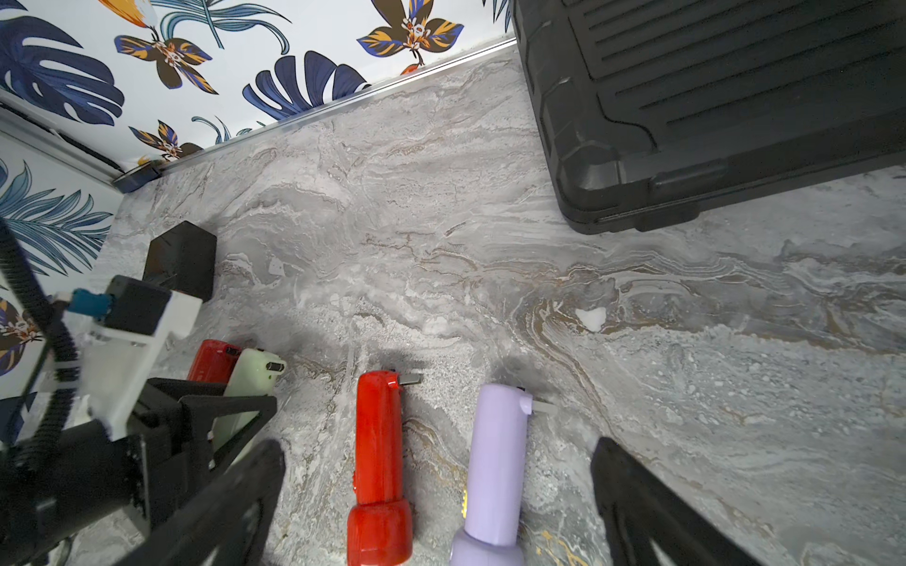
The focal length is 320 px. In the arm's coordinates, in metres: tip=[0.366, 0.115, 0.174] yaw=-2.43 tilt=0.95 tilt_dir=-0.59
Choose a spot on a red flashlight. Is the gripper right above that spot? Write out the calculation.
Red flashlight: at (379, 541)
Where the gripper would land: (511, 447)
Offset right in the picture: about -0.096 m
Offset up in the picture: about -0.057 m
Picture right, in the arm's axes = (cos(yaw), sin(yaw)) = (cos(-2.43), sin(-2.43)) = (-0.757, -0.653)
Picture up, in the arm's axes = (-sin(yaw), cos(yaw)) = (0.653, -0.757)
Move = offset right * picture right + offset up * picture up = -0.096 * (-0.757, -0.653) + (-0.057) * (0.653, -0.757) = (0.035, 0.106) m
New position = tip + move = (0.366, 0.115) + (0.035, 0.106) = (0.401, 0.221) m
Distance to move = sqrt(0.035^2 + 0.106^2) = 0.112 m
Lined up (within 0.02 m)? 0.112 >= 0.02, so no
